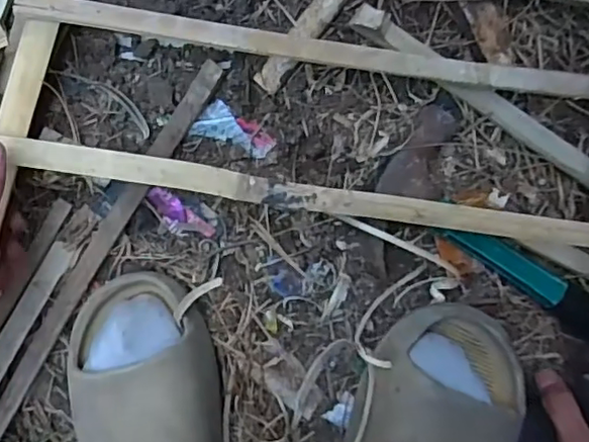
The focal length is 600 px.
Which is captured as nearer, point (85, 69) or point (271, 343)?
point (85, 69)

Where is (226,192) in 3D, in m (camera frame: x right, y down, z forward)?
(-0.048, -0.020, 0.408)

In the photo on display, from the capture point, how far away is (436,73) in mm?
433

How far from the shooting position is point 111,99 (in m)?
0.437

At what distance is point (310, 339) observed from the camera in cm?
49.0

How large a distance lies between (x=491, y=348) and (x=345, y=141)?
0.183 meters

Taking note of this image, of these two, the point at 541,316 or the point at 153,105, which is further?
the point at 541,316

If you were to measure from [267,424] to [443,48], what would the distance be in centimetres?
32.1

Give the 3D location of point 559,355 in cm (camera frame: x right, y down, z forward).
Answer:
(19.8, 10.0, 52.6)

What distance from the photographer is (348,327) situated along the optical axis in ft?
1.597

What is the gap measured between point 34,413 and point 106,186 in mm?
203

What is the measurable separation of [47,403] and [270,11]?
36.2 centimetres

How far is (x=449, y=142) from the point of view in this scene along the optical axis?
480 mm

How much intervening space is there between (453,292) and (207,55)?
0.260 meters

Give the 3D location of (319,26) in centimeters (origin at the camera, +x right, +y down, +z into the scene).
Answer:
(1.8, -14.5, 44.0)

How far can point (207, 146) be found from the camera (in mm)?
451

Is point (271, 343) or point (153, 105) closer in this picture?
point (153, 105)

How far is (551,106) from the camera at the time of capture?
493mm

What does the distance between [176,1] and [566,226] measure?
1.048ft

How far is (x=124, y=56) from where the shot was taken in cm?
43.2

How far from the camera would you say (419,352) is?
0.461m
